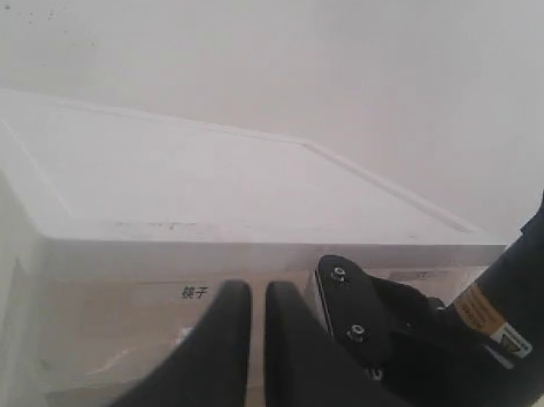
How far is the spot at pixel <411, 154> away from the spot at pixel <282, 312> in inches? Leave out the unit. 29.6
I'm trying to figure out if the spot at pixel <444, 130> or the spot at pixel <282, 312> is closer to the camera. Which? spot at pixel <282, 312>
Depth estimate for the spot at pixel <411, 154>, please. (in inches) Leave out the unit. 32.2
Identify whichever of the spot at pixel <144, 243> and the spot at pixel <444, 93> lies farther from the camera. spot at pixel <444, 93>
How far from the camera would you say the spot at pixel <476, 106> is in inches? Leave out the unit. 32.1
